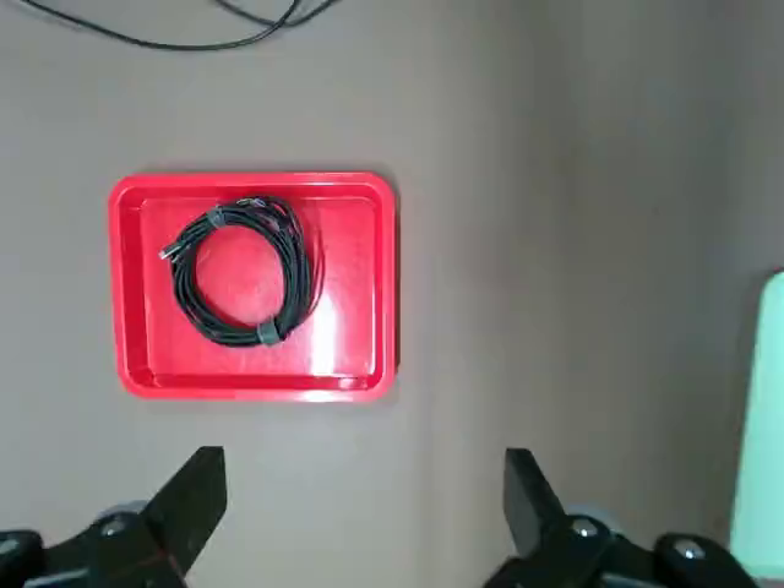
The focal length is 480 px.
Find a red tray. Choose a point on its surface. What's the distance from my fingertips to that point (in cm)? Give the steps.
Where the fingertips would meet: pixel (369, 455), depth ≈ 15.6 cm
Red tray: pixel (336, 355), depth ≈ 58.9 cm
Forward = object depth - fingertip depth = 58.9 - 15.6 = 43.3 cm
Right of the fingertips ≈ -6.3 cm
Down from the fingertips ≈ 1.7 cm
Straight-line distance = √(forward² + right² + down²) = √(43.3² + (-6.3)² + 1.7²) = 43.8 cm
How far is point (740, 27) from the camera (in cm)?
53.4
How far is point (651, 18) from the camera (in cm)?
53.7
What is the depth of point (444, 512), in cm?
60.2
